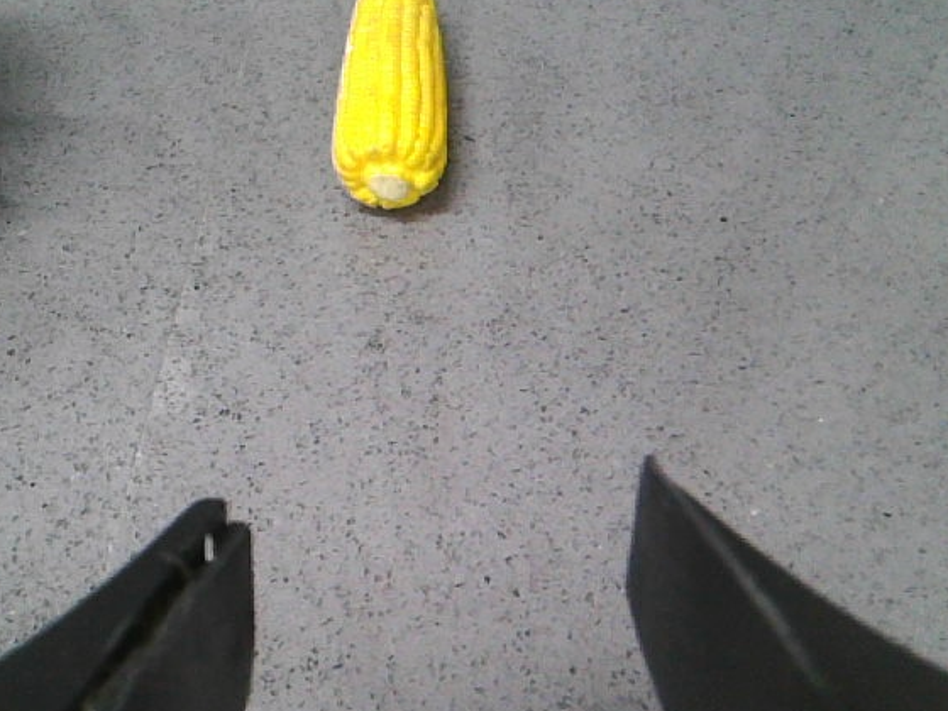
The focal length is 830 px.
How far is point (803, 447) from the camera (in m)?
0.306
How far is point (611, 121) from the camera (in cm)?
42.3
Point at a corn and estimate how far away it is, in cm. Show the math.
Position in the image: (388, 139)
Edges: (341, 82), (446, 82)
Size in pixels = 446 - 341 = 105 px
Physical size ≈ 4.9 cm
Depth = focal length · physical size / size in pixels = 830 · 4.9 / 105 = 38.7 cm
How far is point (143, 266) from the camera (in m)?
0.366
